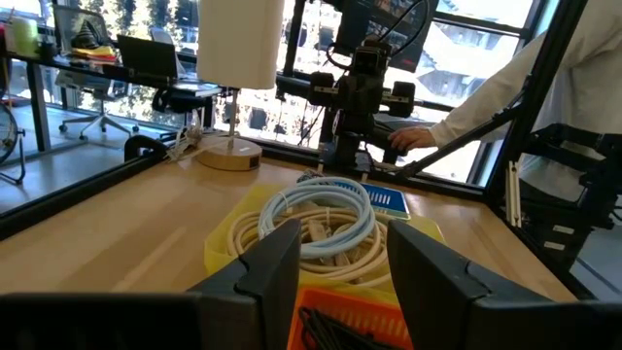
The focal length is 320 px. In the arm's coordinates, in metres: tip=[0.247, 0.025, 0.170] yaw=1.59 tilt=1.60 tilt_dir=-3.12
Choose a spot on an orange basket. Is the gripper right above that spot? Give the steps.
Orange basket: at (374, 317)
Where the gripper would land: below the picture
Gap right in the picture ≈ 0.070 m
Gap up in the picture ≈ 0.123 m
Picture right, in the arm's axes = (cos(yaw), sin(yaw)) = (cos(1.59), sin(1.59)) = (-0.019, 1.000)
Picture up, in the arm's axes = (-sin(yaw), cos(yaw)) = (-1.000, -0.019)
Move = gap right * picture right + gap up * picture up = 0.070 * (-0.019, 1.000) + 0.123 * (-1.000, -0.019) = (-0.124, 0.068) m
New position = tip + move = (0.247, 0.025) + (-0.124, 0.068) = (0.123, 0.093) m
Distance to move = sqrt((-0.124)^2 + 0.068^2) = 0.141 m
Lined up (within 0.02 m)? 0.141 >= 0.02, so no
